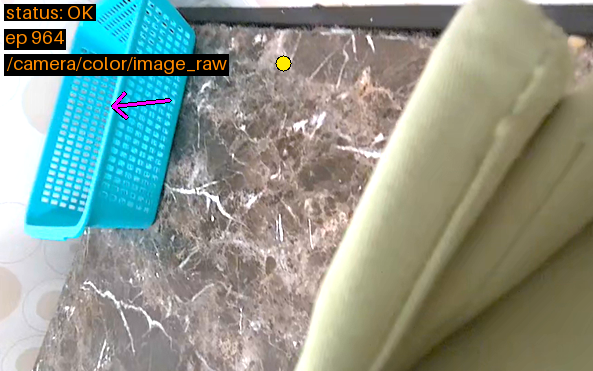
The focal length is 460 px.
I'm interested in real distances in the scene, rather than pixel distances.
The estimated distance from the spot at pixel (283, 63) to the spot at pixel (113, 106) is twenty-one centimetres.
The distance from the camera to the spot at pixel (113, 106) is fifty-six centimetres.
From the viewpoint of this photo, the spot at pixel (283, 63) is fifty-two centimetres away.
